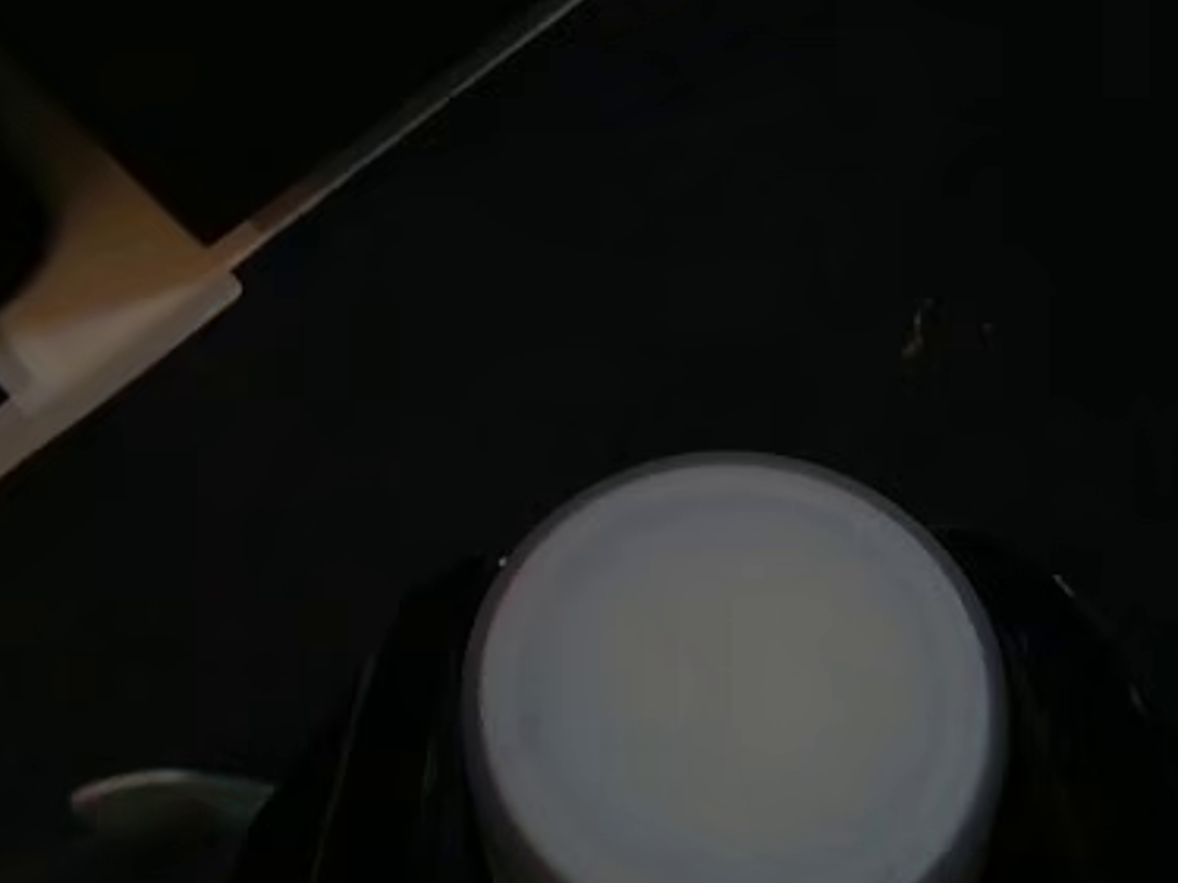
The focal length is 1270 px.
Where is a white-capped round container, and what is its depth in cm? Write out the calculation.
Location: (736, 696)
Opposite edges: (472, 773), (999, 741)
Size in the image = √((999 - 472)² + (773 - 741)²) = 528 px
True size ≈ 3.1 cm
Distance from the camera = focal length × true size / size in the image = 1270 × 3.1 / 528 = 7.5 cm
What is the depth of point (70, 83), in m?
0.454
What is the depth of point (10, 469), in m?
0.644
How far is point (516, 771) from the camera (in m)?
0.073
